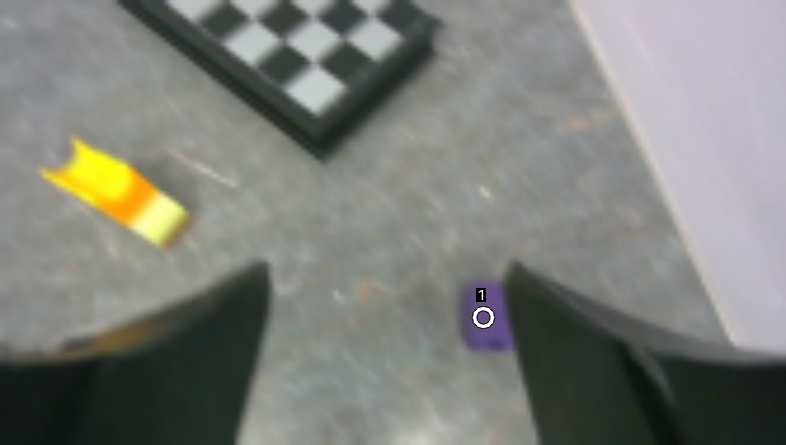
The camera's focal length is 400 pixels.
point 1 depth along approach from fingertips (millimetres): 36
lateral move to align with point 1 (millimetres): 62 to the right
